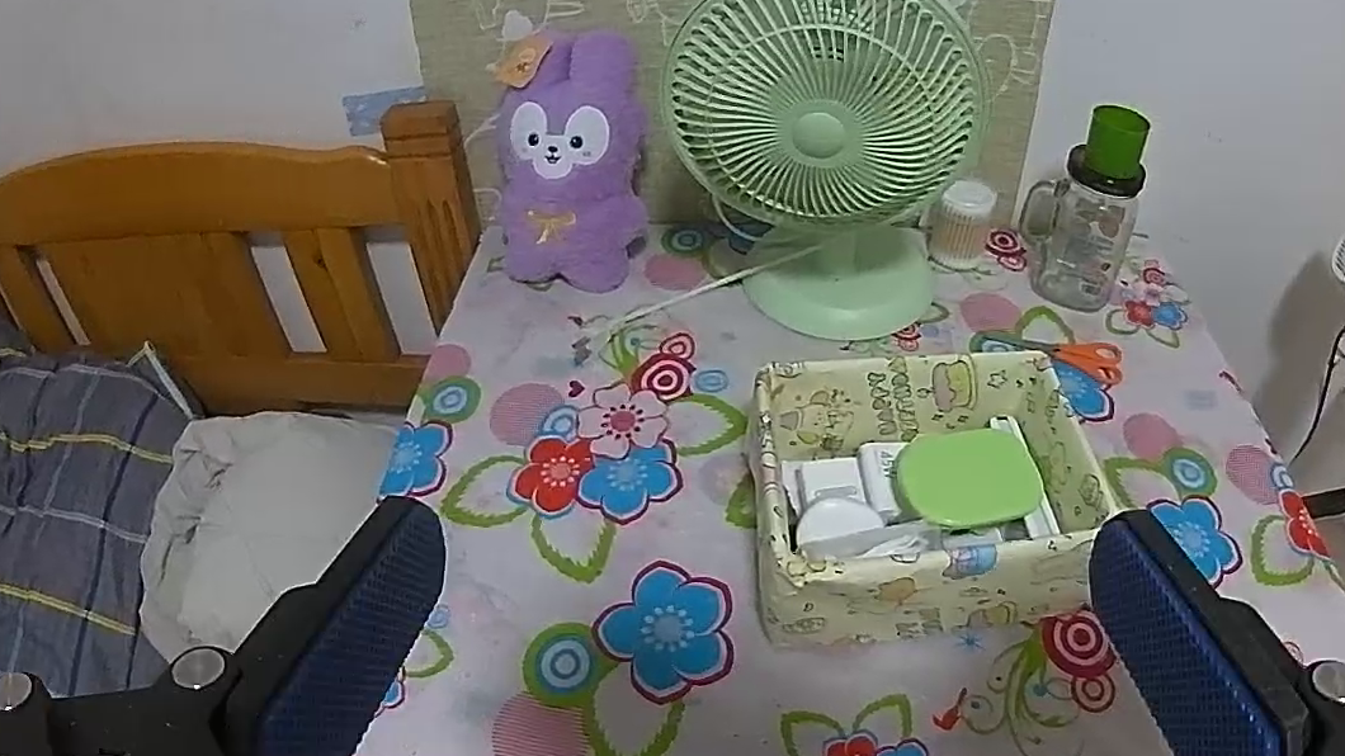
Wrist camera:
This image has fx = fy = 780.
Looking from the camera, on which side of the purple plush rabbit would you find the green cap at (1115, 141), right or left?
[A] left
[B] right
B
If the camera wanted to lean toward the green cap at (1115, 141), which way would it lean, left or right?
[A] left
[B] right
B
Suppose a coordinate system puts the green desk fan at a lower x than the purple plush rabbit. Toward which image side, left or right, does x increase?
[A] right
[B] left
B
